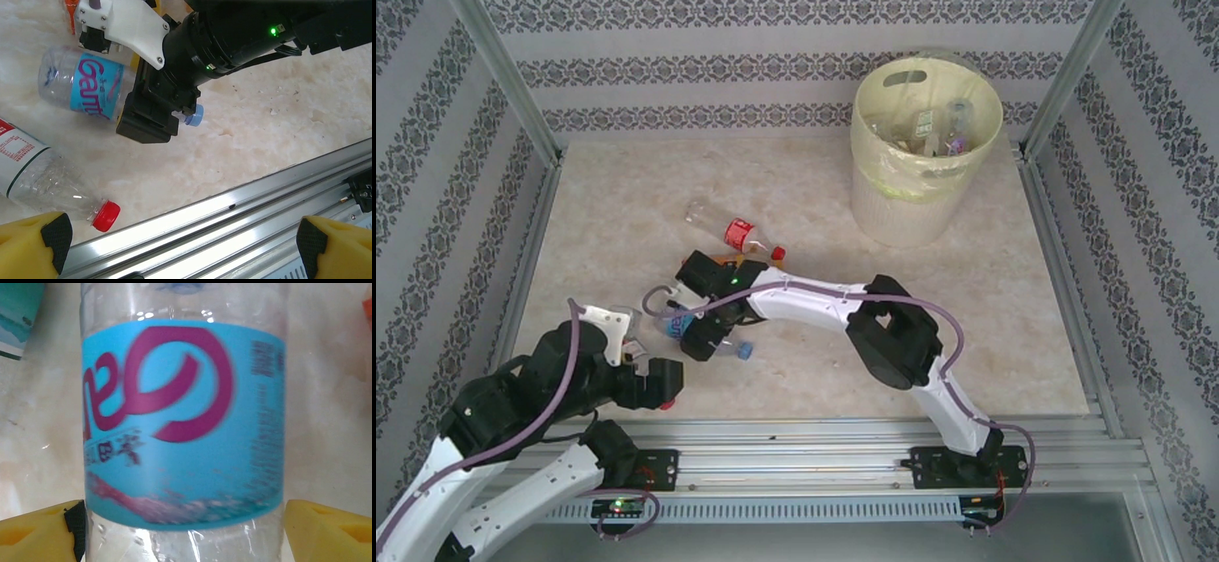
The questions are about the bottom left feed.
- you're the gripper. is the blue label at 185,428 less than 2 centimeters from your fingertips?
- no
